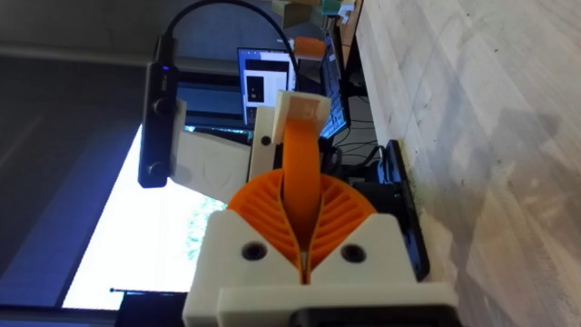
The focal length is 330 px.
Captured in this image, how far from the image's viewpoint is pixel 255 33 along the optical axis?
397.9cm

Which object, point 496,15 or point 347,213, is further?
point 496,15

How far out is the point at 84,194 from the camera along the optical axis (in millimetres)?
2935

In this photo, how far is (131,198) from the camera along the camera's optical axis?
3.018m

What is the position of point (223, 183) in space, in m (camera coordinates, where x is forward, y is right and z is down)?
(0.297, -0.063, 0.022)

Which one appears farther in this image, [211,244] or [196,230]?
[196,230]

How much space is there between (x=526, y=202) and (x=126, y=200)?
3252 millimetres

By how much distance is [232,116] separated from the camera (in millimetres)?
4263

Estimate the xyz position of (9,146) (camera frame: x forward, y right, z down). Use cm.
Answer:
(308.5, -265.2, -11.3)

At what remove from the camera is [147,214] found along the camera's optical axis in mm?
2946

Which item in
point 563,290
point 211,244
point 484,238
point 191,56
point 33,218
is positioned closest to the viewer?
point 211,244

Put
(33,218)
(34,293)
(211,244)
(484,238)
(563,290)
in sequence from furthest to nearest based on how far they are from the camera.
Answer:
(33,218) → (34,293) → (484,238) → (563,290) → (211,244)

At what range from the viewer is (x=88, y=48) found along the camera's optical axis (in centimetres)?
394.7

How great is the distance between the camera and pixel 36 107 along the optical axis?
3457mm

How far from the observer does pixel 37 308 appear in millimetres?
2185

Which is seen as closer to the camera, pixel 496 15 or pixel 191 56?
pixel 496 15

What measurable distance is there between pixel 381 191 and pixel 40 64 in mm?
4762

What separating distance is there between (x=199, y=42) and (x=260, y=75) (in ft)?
6.986

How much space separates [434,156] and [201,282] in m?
0.326

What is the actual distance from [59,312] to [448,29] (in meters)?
2.738

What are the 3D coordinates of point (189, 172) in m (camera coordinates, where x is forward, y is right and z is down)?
(0.311, -0.098, 0.012)

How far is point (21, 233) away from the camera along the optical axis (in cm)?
258.5

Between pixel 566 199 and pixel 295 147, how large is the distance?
16.7cm
